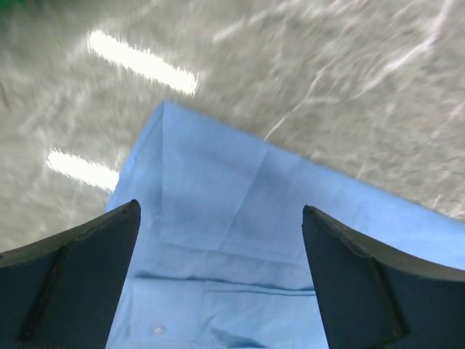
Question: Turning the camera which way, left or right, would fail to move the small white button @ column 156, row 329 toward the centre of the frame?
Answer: Right

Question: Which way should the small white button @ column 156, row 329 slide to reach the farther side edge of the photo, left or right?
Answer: Right

